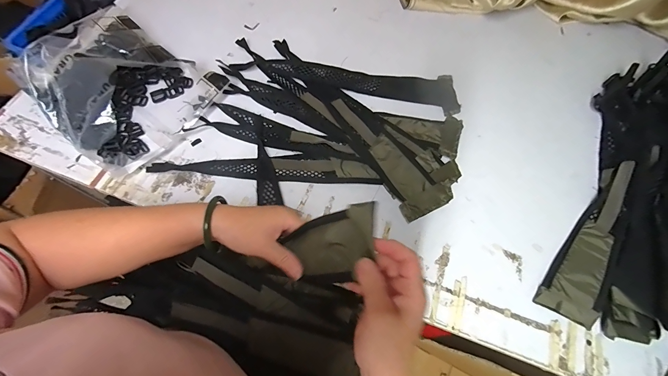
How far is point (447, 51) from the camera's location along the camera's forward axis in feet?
2.222

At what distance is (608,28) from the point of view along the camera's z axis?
2.295ft

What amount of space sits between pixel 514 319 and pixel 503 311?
0.056 feet

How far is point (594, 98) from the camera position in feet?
2.019

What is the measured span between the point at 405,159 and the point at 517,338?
318 mm

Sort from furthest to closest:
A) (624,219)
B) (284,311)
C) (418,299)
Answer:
1. (624,219)
2. (284,311)
3. (418,299)

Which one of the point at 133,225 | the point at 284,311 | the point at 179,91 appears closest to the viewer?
the point at 133,225

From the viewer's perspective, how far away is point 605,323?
0.433 m

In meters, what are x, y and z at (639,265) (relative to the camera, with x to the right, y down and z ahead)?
(0.470, 0.120, 0.465)

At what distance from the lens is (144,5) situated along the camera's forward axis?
693mm

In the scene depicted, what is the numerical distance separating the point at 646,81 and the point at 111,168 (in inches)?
39.25

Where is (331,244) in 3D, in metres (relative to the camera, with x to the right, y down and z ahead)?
(-0.002, 0.060, 0.319)

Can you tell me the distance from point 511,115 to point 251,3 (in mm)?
644

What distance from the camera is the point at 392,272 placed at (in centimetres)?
31.6

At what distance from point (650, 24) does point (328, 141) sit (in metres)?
0.785

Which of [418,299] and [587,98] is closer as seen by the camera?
[418,299]

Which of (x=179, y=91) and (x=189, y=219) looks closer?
(x=189, y=219)

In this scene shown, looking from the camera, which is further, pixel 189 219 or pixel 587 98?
pixel 587 98

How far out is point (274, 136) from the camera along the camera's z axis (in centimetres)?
57.0

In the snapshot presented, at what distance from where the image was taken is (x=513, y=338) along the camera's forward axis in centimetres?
44.4

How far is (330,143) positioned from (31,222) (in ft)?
1.349

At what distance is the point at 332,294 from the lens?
18.23 inches

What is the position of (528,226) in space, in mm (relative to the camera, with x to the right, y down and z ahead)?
(330, 66, 512)
